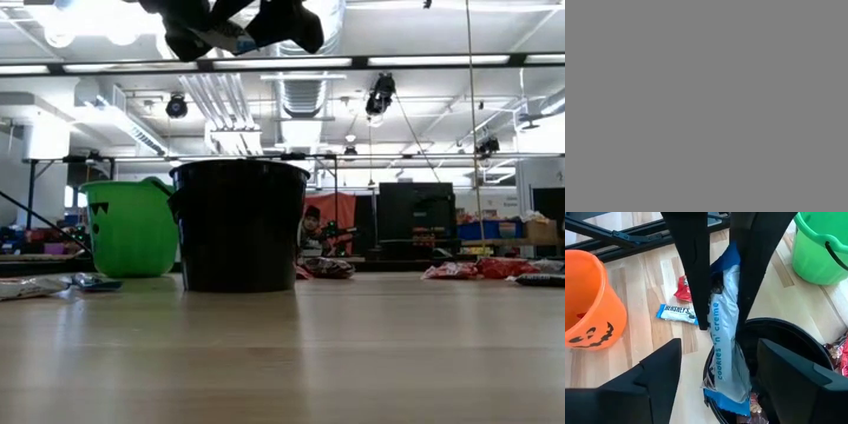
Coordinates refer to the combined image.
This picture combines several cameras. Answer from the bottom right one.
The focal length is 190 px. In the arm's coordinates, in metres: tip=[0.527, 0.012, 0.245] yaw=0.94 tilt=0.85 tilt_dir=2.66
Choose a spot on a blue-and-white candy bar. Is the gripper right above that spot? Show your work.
Blue-and-white candy bar: at (725, 330)
Going straight down, the gripper lands at: (725, 349)
Gap right in the picture ≈ 0.002 m
Gap up in the picture ≈ 0.003 m
Picture right, in the arm's axes = (cos(yaw), sin(yaw)) = (cos(0.94), sin(0.94)) = (0.590, 0.808)
Picture up, in the arm's axes = (-sin(yaw), cos(yaw)) = (-0.808, 0.590)
Move = gap right × picture right + gap up × picture up = 0.002 × (0.590, 0.808) + 0.003 × (-0.808, 0.590) = (-0.001, 0.003) m
New position = tip + move = (0.527, 0.012) + (-0.001, 0.003) = (0.526, 0.015) m
Distance to move = √((-0.001)² + 0.003²) = 0.003 m
Lined up (within 0.02 m)? 0.003 < 0.02, so yes
